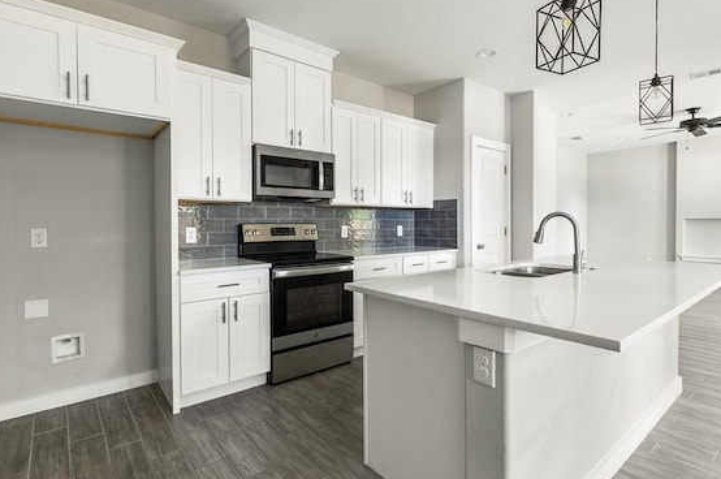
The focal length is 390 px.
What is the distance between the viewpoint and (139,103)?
90.6 inches

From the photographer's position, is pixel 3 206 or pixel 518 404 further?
pixel 3 206

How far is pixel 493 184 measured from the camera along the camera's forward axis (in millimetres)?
4594

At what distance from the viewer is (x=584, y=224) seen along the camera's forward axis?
896 cm

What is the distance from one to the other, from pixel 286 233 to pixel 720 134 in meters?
8.21

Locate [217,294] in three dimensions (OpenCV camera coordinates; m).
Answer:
(-0.98, 0.37, 2.64)

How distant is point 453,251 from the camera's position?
430 cm

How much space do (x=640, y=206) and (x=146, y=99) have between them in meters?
9.20

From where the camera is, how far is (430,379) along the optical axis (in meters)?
1.61

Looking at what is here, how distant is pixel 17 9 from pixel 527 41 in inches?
140

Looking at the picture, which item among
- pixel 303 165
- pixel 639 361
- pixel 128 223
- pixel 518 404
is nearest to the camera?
pixel 518 404

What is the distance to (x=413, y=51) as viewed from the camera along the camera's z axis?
353 cm

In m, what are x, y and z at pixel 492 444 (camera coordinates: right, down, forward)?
(0.45, 0.71, 1.38)

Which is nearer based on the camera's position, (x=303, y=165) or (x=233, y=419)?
(x=233, y=419)

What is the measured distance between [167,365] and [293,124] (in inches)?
81.3

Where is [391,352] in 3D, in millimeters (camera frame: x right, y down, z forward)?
(136, 511, 1795)

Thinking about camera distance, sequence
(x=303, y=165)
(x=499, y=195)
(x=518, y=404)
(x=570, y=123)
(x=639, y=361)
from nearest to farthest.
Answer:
(x=518, y=404)
(x=639, y=361)
(x=303, y=165)
(x=499, y=195)
(x=570, y=123)

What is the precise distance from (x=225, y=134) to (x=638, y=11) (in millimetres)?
3212

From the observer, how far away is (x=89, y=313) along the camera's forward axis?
264 cm

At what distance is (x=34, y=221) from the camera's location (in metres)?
2.43

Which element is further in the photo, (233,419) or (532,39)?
(532,39)

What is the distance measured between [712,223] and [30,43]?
986 cm

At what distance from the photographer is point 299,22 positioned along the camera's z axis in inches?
117
